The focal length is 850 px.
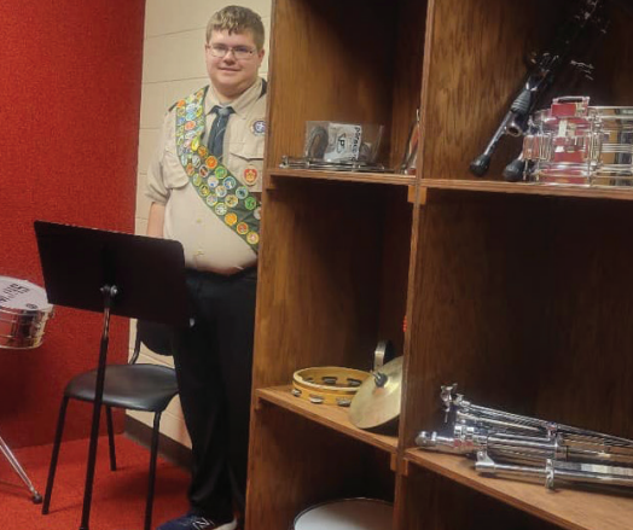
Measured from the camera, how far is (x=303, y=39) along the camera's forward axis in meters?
2.13

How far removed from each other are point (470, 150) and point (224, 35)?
3.82 ft

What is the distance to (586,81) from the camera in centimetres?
180

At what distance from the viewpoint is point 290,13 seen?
2104 millimetres

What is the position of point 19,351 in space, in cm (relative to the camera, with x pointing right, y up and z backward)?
(-125, -37, -357)

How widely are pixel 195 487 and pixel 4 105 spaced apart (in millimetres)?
1728

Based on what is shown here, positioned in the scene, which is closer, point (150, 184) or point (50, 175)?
point (150, 184)

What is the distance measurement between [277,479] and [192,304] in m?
0.69

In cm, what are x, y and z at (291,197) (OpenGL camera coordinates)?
(-6, 17, -216)

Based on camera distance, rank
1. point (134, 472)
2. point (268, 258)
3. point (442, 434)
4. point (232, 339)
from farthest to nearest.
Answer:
1. point (134, 472)
2. point (232, 339)
3. point (268, 258)
4. point (442, 434)

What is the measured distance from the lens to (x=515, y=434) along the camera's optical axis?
169cm

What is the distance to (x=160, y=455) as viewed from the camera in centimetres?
363

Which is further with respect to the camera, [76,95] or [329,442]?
[76,95]

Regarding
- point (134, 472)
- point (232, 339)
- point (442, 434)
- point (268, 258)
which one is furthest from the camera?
point (134, 472)

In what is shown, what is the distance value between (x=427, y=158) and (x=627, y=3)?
53 centimetres

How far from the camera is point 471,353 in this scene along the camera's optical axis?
181 cm

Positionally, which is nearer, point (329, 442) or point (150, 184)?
point (329, 442)

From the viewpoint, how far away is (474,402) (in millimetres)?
1837

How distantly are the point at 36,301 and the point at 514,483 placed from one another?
212 centimetres

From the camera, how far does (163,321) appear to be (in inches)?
94.6

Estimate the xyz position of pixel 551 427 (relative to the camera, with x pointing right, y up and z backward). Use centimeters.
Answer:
(47, -32, -168)

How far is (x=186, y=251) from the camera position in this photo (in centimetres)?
267

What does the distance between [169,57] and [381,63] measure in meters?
1.55
